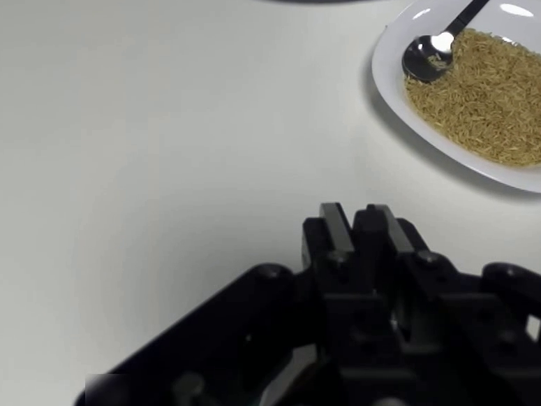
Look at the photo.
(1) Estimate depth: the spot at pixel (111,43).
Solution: 43.4 cm
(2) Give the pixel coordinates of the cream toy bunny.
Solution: not in this picture
